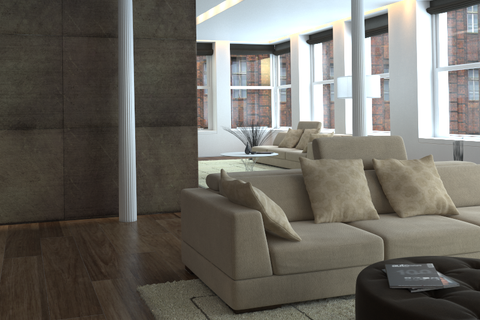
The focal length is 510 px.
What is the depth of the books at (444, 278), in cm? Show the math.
Edge pixels: (382, 270), (459, 286)
Physical span ≈ 36.4 cm
Span in pixels = √((459 − 382)² + (286 − 270)²) = 79 px
Distance from the camera = focal length × physical span ÷ span in pixels = 510 × 36.4 ÷ 79 = 235.0 cm
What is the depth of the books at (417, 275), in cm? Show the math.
Edge pixels: (387, 275), (438, 276)
Physical span ≈ 24.0 cm
Span in pixels = √((438 − 387)² + (276 − 275)²) = 51 px
Distance from the camera = focal length × physical span ÷ span in pixels = 510 × 24.0 ÷ 51 = 240.0 cm
